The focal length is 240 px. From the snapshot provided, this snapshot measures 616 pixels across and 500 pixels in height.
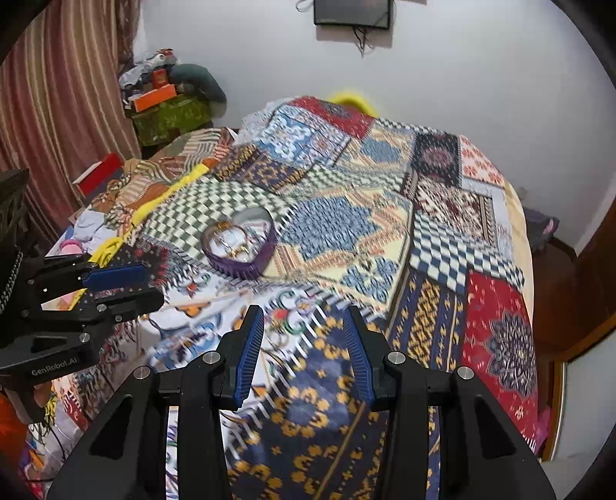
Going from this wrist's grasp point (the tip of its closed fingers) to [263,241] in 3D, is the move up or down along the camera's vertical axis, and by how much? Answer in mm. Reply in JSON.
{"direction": "up", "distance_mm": 51}

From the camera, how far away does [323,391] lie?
0.16 metres

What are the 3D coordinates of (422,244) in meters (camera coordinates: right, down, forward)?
(0.155, -0.012, 0.271)

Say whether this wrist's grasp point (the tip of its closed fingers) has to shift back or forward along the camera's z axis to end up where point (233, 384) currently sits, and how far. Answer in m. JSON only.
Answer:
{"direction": "back", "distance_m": 0.063}

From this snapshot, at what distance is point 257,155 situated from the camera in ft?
1.65

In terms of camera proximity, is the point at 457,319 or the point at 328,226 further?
the point at 328,226

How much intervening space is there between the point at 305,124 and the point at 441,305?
0.53 m

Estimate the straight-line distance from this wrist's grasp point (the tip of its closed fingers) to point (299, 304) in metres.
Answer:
0.09

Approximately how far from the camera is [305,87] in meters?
1.18

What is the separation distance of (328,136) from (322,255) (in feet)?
1.36

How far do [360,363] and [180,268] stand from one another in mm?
291

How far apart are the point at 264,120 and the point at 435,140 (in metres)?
0.50

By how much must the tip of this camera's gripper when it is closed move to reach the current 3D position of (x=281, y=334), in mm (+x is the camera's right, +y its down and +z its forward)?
(-17, 34, 70)

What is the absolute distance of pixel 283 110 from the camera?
22.02 inches

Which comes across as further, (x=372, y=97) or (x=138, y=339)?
(x=372, y=97)

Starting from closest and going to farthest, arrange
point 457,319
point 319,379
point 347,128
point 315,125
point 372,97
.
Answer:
1. point 319,379
2. point 457,319
3. point 315,125
4. point 347,128
5. point 372,97

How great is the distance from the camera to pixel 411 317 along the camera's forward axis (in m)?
0.21

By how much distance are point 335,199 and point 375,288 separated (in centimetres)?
18.4

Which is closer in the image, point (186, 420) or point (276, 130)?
point (186, 420)

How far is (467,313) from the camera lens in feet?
0.70

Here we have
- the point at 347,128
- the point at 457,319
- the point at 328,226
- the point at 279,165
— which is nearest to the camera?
the point at 457,319

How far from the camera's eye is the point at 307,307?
214mm

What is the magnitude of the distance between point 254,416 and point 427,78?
1.45 m

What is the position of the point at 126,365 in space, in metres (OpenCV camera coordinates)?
(-0.189, 0.121, 0.186)

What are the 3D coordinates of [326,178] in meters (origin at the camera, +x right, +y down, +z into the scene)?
(0.056, -0.162, 0.487)

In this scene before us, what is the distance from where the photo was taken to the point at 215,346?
0.19m

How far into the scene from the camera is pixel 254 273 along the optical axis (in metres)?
0.28
